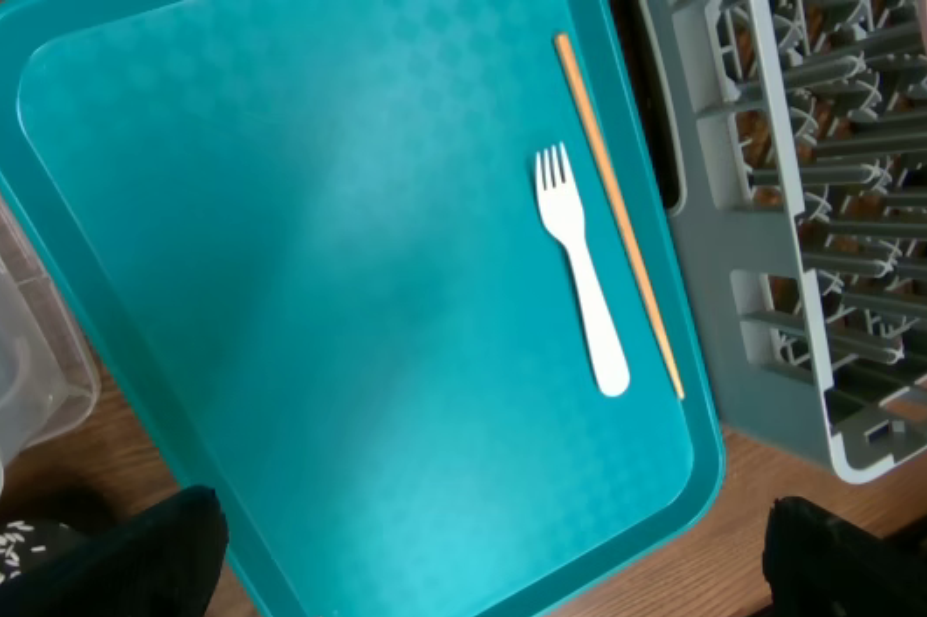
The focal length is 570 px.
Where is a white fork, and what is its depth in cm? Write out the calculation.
Pixel: (558, 198)
Edge pixels: (544, 151), (615, 396)
Size in the image = sqrt((615 - 544)^2 + (396 - 151)^2) = 255 px
Actual size ≈ 15.7 cm
Distance from the camera = focal length * actual size / size in the image = 570 * 15.7 / 255 = 35.1 cm
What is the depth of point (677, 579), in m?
0.423
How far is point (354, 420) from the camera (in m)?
0.321
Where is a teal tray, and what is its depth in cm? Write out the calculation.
Pixel: (256, 156)
Edge pixels: (102, 356), (659, 206)
Size in the image = sqrt((659 - 102)^2 + (356 - 206)^2) = 577 px
Actual size ≈ 30.3 cm
Distance from the camera = focal length * actual size / size in the image = 570 * 30.3 / 577 = 29.9 cm
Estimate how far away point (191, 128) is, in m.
0.269
